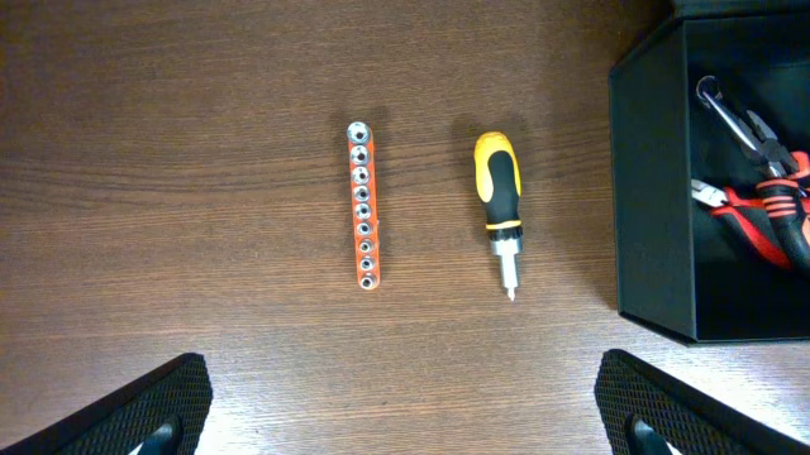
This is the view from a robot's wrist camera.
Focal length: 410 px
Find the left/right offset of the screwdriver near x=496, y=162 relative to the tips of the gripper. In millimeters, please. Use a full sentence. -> The lateral shift required before the jaws line up with the screwdriver near x=496, y=162 is 61 millimeters right.
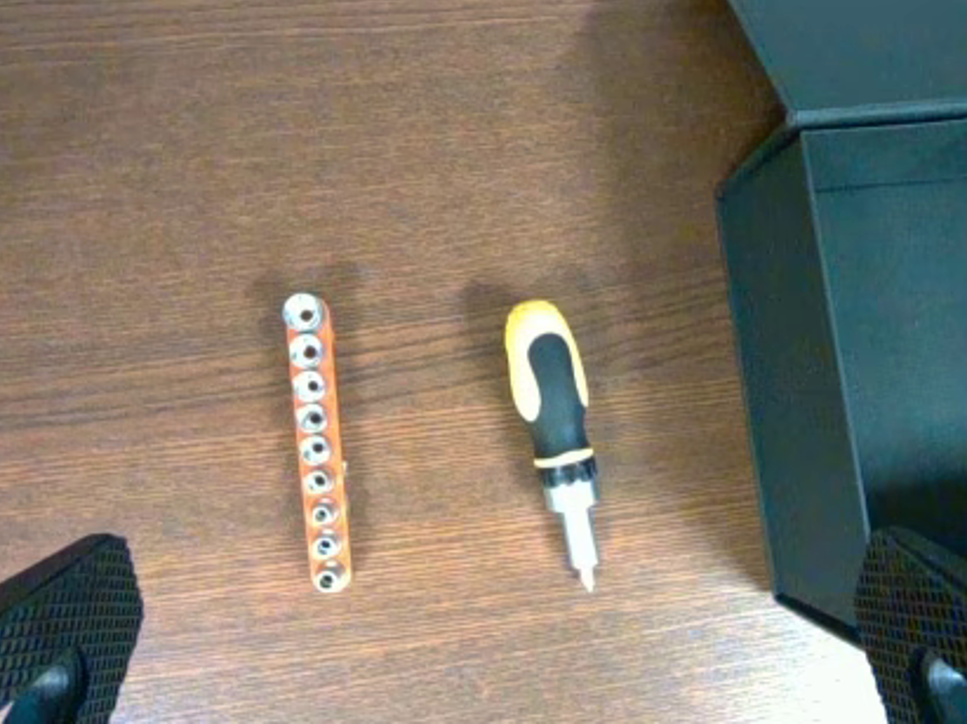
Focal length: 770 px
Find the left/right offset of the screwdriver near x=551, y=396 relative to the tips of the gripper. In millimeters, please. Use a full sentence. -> The lateral shift required before the jaws line up with the screwdriver near x=551, y=396 is 20 millimeters right.
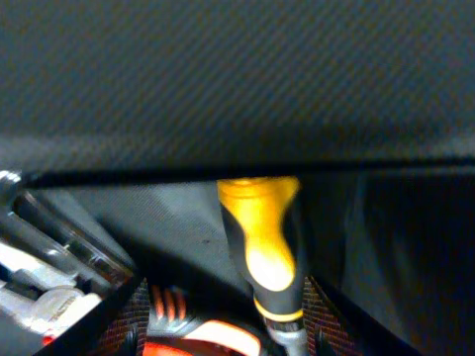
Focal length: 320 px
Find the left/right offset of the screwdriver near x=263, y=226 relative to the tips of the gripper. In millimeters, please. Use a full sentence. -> The lateral shift required before the jaws line up with the screwdriver near x=263, y=226 is 11 millimeters right.
